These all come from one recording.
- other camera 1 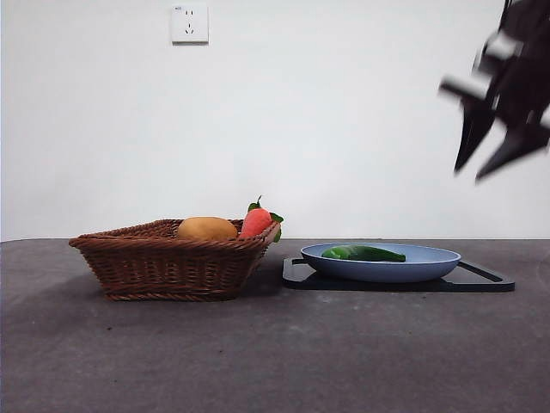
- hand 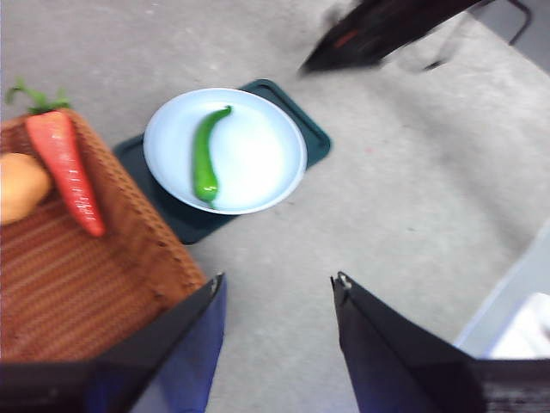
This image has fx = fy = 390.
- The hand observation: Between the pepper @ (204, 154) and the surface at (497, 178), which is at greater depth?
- the surface at (497, 178)
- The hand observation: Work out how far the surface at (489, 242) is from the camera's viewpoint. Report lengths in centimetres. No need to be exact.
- 53 centimetres
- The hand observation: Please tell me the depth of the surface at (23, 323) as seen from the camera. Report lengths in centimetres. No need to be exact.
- 37 centimetres
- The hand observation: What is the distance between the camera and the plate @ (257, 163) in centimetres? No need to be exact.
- 52 centimetres
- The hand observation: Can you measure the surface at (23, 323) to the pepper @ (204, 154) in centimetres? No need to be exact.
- 25 centimetres
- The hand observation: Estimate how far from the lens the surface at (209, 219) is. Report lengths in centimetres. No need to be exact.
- 47 centimetres
